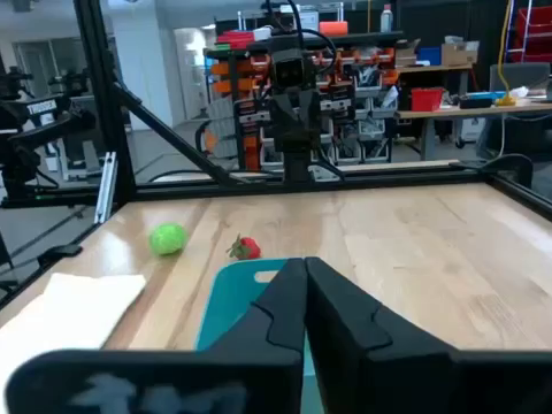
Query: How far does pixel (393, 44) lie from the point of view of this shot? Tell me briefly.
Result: Looks like 2.15 m.
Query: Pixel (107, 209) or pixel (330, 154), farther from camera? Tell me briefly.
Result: Pixel (330, 154) is the more distant one.
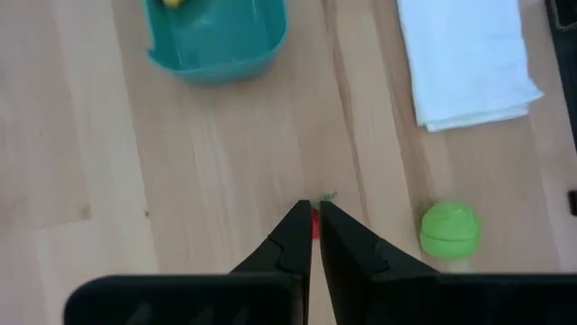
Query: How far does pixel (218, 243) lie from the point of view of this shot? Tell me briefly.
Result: Looks like 0.25 m.
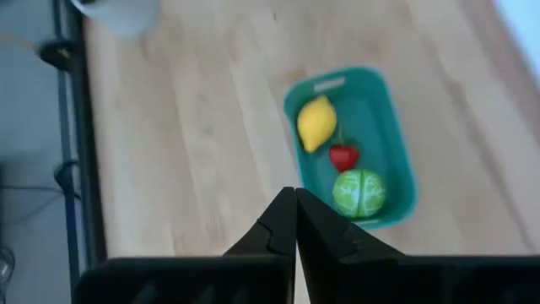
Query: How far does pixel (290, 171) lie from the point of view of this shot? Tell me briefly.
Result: Looks like 0.32 m.
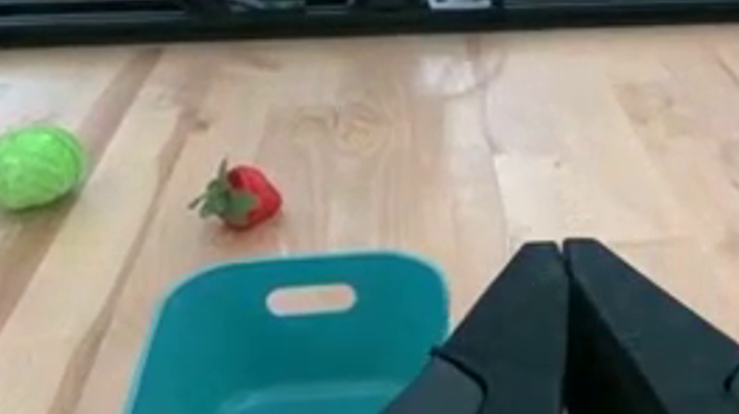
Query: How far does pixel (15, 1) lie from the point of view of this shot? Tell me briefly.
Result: Looks like 0.77 m.
